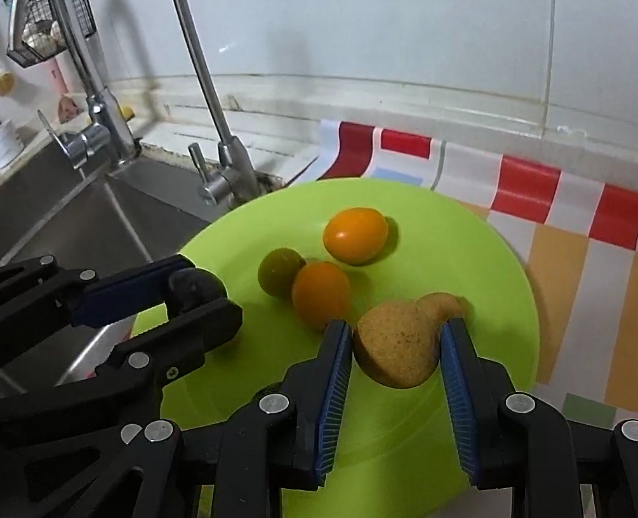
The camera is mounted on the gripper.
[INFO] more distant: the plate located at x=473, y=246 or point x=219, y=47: point x=219, y=47
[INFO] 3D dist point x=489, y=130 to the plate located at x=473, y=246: 92 mm
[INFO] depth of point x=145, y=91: 503 mm
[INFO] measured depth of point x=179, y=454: 72 mm
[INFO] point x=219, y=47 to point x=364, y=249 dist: 296 mm
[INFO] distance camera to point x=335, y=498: 135 mm
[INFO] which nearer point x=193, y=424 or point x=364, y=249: point x=193, y=424
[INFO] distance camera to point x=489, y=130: 235 mm
